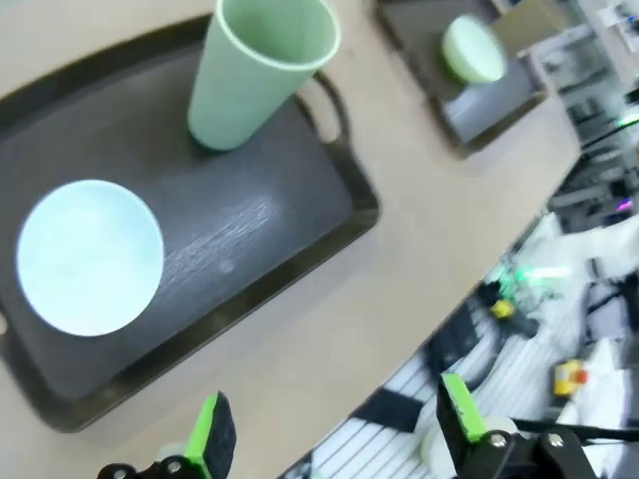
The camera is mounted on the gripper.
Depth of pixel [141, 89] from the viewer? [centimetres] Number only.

33.2

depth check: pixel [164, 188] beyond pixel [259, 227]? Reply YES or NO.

NO.

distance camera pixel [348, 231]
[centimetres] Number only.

42.7

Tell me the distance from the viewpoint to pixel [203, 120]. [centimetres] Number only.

30.6

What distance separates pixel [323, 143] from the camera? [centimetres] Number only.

44.7

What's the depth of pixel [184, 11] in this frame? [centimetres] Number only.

36.1

